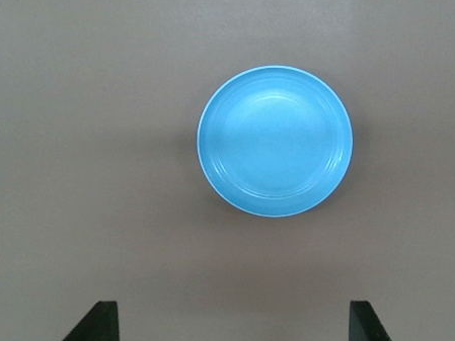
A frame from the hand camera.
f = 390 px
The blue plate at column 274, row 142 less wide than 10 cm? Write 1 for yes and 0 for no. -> 0
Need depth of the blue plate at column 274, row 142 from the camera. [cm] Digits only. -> 51.7
